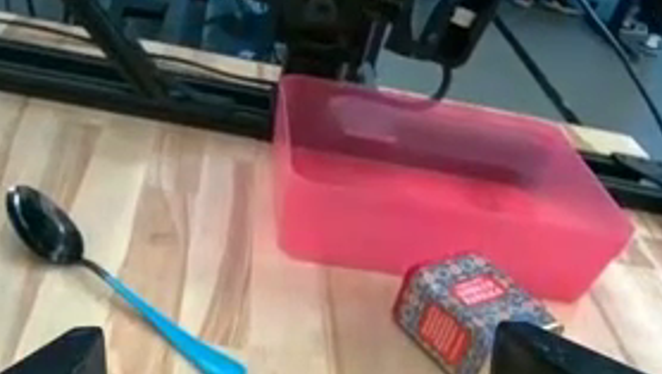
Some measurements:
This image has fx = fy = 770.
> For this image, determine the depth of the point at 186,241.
53.4 cm
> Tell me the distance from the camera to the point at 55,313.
43.8 cm
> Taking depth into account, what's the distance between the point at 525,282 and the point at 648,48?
453.5 cm
